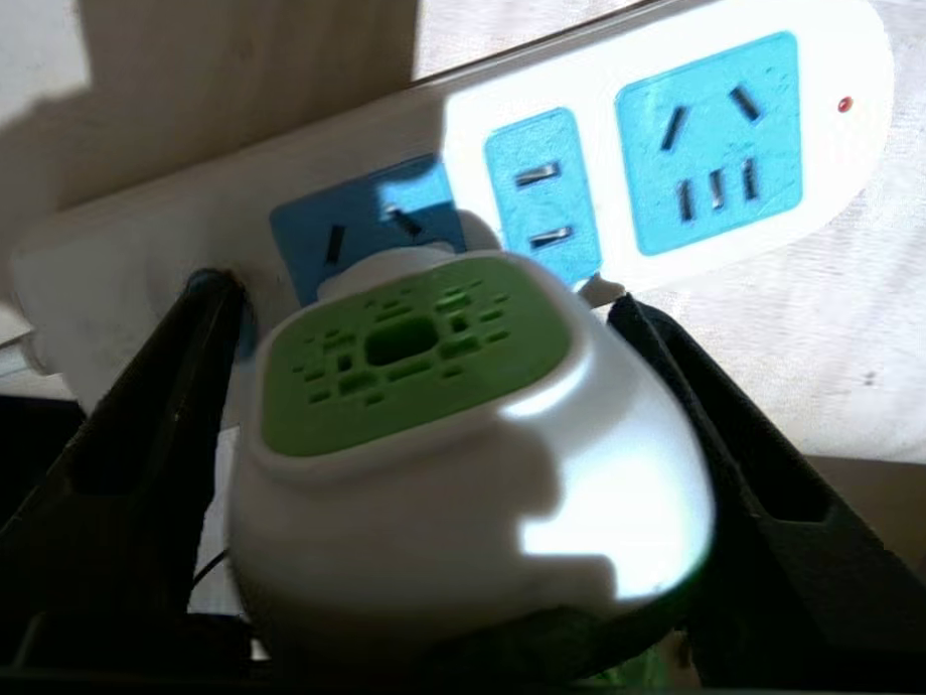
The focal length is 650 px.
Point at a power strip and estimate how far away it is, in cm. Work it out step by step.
Pixel: (656, 142)
Edge pixels: (42, 348), (892, 65)
Size in the image = √((892 - 42)² + (348 - 65)²) = 896 px
True size ≈ 19.7 cm
Depth = focal length · true size / size in the image = 650 · 19.7 / 896 = 14.3 cm
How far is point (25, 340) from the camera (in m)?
0.158
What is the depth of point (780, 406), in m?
0.192
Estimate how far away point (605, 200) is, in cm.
14.4
